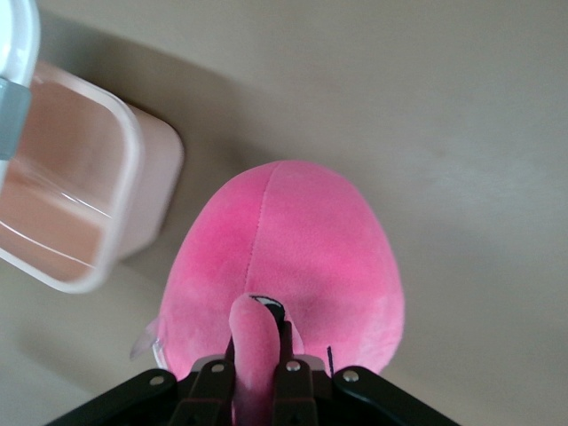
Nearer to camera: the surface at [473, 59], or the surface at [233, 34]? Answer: the surface at [473, 59]
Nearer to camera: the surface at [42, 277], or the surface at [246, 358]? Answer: the surface at [246, 358]
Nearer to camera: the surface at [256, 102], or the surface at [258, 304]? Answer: the surface at [258, 304]
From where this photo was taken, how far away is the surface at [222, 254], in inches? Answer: 7.4 inches
